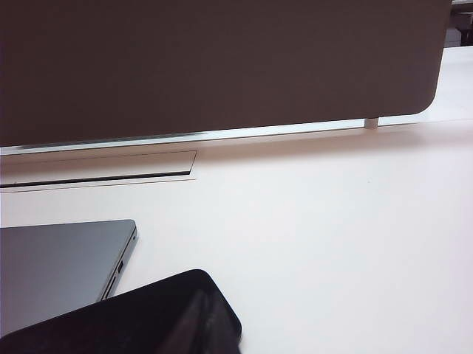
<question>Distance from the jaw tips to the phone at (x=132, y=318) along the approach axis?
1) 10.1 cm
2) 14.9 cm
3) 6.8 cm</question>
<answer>1</answer>
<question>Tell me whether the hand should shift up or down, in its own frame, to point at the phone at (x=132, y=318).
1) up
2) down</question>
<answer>2</answer>
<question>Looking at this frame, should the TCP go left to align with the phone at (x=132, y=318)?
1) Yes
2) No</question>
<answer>1</answer>
